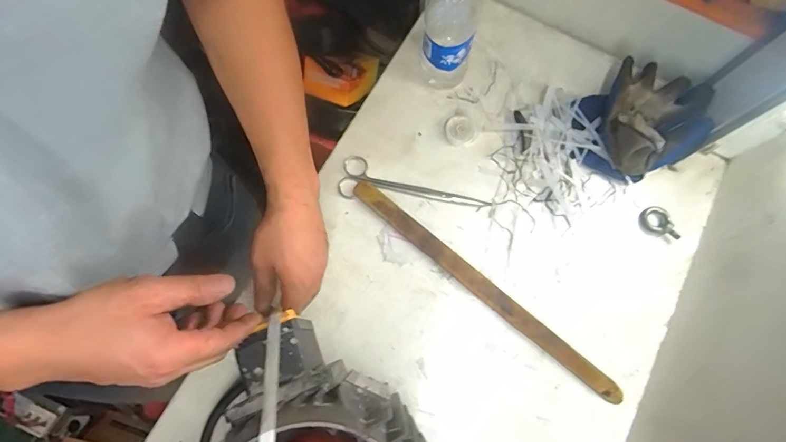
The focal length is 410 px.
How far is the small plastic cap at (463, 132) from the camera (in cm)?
55.4
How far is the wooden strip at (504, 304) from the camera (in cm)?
50.1
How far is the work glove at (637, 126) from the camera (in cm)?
52.4
